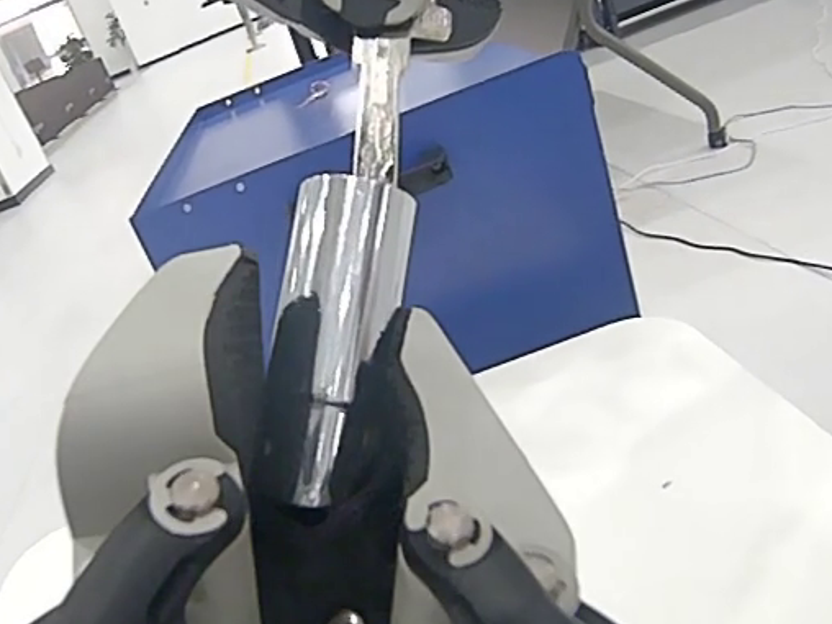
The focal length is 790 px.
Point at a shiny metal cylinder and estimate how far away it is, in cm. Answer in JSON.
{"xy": [351, 236], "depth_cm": 12.0}
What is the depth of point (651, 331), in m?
0.632
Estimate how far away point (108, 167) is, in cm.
603.1
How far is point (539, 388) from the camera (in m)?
0.621
